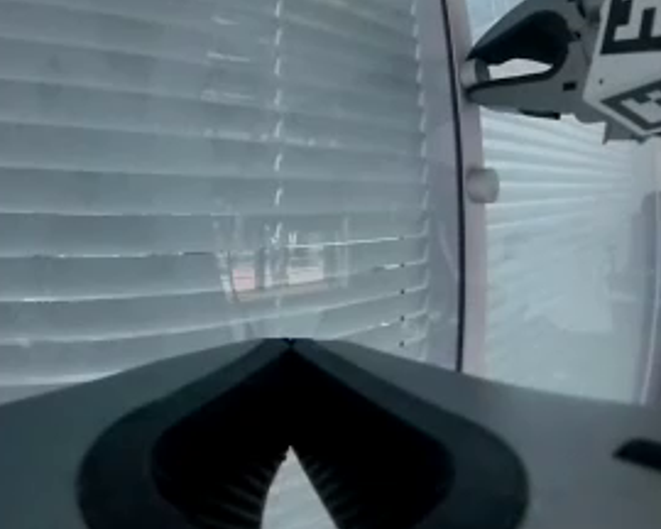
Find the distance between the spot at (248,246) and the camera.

About 0.237 metres

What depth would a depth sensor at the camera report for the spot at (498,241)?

About 0.412 metres

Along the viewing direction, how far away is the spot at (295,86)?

About 0.237 metres

